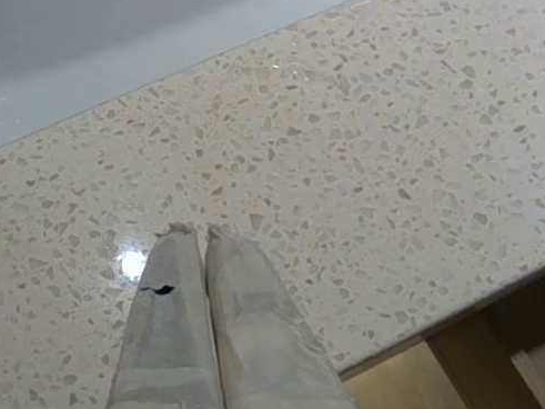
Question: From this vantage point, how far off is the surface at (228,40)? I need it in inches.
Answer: The surface at (228,40) sits about 18.4 inches away.

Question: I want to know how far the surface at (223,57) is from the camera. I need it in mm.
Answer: 283 millimetres, roughly.

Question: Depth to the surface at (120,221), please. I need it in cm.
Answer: Estimated at 24.4 centimetres.

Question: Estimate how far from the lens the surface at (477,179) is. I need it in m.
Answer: Roughly 0.275 metres.

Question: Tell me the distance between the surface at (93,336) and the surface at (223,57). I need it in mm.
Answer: ~121 millimetres

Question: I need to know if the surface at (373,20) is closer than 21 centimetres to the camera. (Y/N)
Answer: N

